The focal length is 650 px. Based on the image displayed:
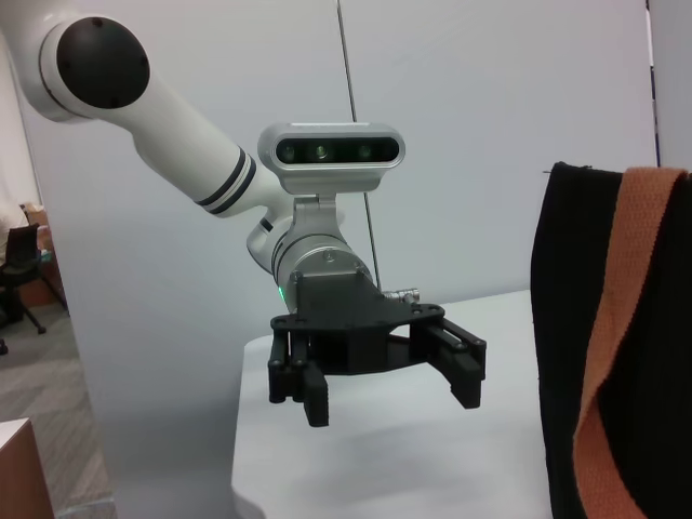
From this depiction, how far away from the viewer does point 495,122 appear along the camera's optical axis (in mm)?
865

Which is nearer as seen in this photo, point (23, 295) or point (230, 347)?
point (230, 347)

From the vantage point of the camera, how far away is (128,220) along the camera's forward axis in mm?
820

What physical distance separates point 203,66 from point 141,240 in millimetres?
229

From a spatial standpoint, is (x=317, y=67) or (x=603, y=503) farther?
(x=317, y=67)

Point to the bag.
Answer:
[573,325]

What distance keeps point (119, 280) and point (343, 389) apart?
36.1cm

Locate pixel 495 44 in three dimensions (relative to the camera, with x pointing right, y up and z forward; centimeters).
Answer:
(18.3, 27.7, 84.6)

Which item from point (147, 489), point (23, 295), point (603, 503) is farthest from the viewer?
point (23, 295)

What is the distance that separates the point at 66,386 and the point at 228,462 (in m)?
2.728

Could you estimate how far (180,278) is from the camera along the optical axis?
84.2cm

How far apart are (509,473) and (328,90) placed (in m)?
0.539

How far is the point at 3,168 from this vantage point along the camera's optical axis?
174.20 inches

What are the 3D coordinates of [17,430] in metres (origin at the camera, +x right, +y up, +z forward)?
(-0.617, -0.313, 1.216)

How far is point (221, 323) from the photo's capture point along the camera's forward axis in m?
0.860

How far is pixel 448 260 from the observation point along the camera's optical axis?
890 millimetres

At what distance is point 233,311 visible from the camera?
859 millimetres

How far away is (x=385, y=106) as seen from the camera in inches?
33.07
